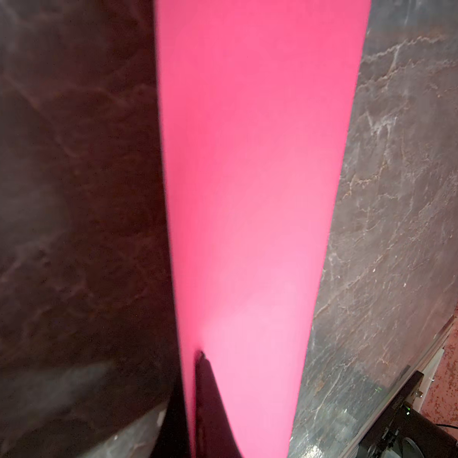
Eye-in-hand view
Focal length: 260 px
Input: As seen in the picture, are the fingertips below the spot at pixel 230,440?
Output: No.
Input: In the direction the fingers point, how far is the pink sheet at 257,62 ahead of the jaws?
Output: 2.4 centimetres.
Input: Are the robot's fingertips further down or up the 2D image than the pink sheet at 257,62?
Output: Down.
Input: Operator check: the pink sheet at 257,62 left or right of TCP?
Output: Right.
